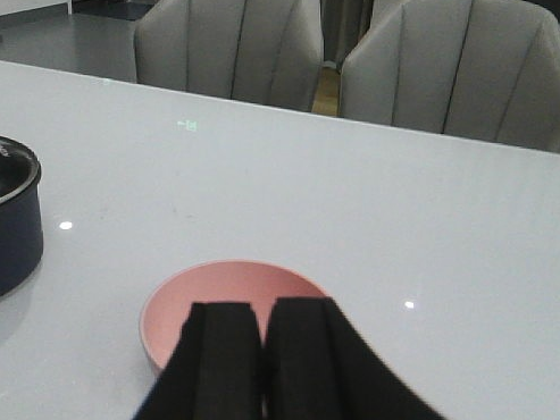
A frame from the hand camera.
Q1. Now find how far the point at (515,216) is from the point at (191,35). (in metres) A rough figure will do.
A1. I'd say 0.97 m.

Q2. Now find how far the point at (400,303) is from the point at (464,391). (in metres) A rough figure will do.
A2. I'd say 0.10 m.

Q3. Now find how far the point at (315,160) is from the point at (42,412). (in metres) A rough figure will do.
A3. I'd say 0.48 m.

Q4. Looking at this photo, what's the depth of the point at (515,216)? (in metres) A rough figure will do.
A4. Depth: 0.66 m.

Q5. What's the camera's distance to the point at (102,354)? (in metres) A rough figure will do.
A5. Roughly 0.42 m.

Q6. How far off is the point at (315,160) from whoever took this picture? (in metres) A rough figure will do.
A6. Approximately 0.76 m.

